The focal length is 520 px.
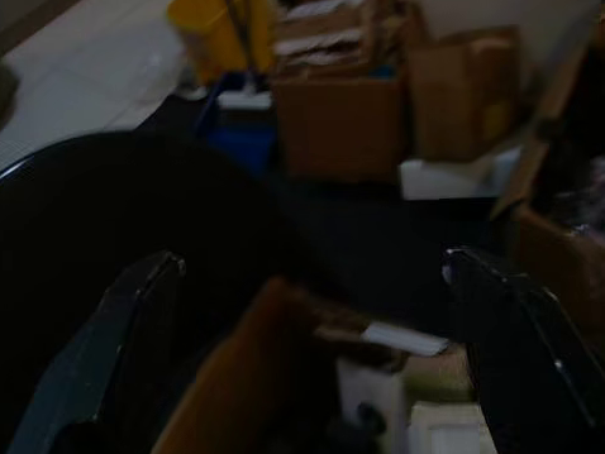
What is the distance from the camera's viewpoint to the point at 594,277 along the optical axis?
59.8 cm

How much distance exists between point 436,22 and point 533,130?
458mm

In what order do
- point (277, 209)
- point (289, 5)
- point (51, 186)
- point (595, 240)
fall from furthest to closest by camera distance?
1. point (289, 5)
2. point (595, 240)
3. point (277, 209)
4. point (51, 186)

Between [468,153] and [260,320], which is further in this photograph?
[468,153]

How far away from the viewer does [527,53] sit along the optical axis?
3.353ft

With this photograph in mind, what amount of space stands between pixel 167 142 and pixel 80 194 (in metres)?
0.070

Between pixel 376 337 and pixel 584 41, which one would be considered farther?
pixel 584 41

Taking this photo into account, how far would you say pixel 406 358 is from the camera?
0.363m

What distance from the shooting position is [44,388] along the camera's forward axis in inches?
2.75

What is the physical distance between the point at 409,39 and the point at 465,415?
81.0 centimetres

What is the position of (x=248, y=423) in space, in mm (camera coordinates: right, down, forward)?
(-44, 159, 431)

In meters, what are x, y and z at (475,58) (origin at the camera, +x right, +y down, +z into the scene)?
(0.298, -0.291, 0.896)

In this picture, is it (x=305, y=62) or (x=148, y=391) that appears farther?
(x=305, y=62)

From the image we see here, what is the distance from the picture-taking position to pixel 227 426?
0.410 metres

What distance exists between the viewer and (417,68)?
0.939 m

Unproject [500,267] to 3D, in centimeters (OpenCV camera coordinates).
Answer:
(3.6, 0.7, 9.6)

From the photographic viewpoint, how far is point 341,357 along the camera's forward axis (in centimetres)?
42.4

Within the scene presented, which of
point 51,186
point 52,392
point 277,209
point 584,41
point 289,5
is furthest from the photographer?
point 289,5

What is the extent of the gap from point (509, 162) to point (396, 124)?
21.5cm

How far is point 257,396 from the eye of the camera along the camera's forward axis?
1.424 ft

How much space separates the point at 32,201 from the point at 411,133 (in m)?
0.830

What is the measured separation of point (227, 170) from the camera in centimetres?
39.6

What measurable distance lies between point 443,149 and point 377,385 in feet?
2.214
